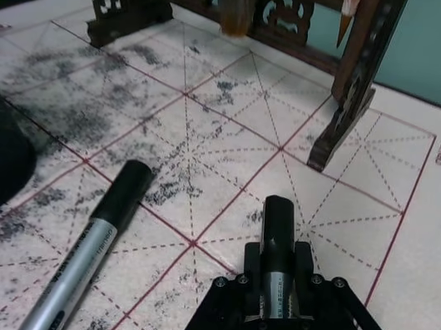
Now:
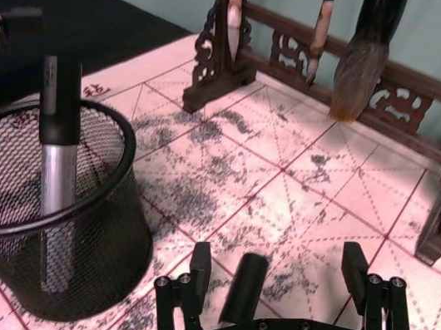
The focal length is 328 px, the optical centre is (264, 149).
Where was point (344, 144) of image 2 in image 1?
[253, 72]
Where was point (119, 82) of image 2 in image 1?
[22, 20]
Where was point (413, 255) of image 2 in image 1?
[306, 163]
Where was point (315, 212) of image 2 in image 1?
[212, 129]
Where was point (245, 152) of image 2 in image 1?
[149, 80]
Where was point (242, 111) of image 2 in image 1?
[153, 45]
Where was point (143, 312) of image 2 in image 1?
[15, 219]
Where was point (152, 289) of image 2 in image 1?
[28, 200]
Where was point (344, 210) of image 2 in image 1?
[241, 127]
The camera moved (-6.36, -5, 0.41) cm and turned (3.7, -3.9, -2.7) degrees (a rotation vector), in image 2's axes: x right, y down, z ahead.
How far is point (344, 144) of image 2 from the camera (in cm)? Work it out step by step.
Match in image 1: (253, 72)
Lens distortion: small
Corrected for the turn = (253, 72) rotated by (-3.7, 3.9, 2.7) degrees = (278, 94)
Disparity in x = 278 - 344 = -66 px
Pixels from centre = 278 - 264 = 14 px
Depth = (focal length * move right - pixels from centre * move ahead) / disparity = (328 * (-6.36) - 14 * 0.41) / (-66) = (-2086.08 - 5.74) / (-66) = -2091.82 / (-66) = 31.7 cm
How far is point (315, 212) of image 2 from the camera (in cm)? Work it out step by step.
Match in image 1: (212, 129)
Lens distortion: small
Corrected for the turn = (212, 129) rotated by (-3.7, 3.9, 2.7) degrees = (235, 148)
Disparity in x = 235 - 315 = -80 px
Pixels from centre = 235 - 264 = -29 px
Depth = (focal length * move right - pixels from centre * move ahead) / disparity = (328 * (-6.36) - (-29) * 0.41) / (-80) = (-2086.08 - (-11.89)) / (-80) = -2074.19 / (-80) = 25.9 cm
